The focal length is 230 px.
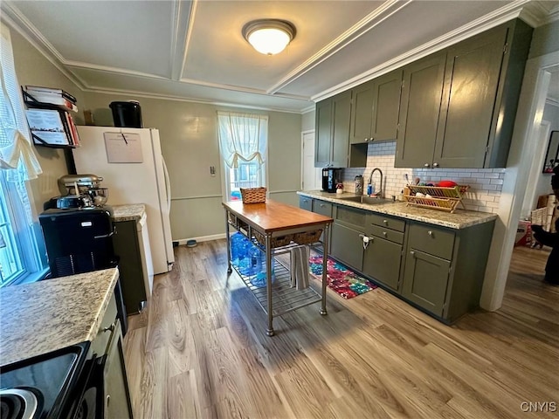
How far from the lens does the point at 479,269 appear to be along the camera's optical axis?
2.11 metres

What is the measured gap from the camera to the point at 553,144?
398 cm

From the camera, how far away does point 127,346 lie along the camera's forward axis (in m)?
1.82

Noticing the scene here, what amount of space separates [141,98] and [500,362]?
4.97 meters

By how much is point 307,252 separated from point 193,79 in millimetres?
2598

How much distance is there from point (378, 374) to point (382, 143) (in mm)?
2600

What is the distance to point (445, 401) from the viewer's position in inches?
54.9

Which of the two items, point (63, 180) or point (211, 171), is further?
point (211, 171)

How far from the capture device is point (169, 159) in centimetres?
379

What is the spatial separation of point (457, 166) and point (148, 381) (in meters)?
2.94

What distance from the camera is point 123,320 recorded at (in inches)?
75.2

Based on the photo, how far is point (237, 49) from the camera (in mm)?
2201

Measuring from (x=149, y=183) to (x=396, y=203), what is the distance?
2957mm

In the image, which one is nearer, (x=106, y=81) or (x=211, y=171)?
(x=106, y=81)

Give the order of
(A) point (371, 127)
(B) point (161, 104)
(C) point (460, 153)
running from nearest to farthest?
1. (C) point (460, 153)
2. (A) point (371, 127)
3. (B) point (161, 104)

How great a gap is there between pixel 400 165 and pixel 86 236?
3.03 metres

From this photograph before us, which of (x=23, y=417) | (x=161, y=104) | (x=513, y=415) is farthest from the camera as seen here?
(x=161, y=104)

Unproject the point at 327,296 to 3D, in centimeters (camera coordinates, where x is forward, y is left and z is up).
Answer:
(248, -51, -94)

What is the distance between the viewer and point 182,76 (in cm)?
281

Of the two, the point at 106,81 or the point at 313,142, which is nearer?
the point at 106,81

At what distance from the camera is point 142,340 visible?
1.89 meters

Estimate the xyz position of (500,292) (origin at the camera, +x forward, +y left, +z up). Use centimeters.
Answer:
(217, -210, -79)

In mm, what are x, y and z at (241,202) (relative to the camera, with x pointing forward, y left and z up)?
(2818, 467, 91)
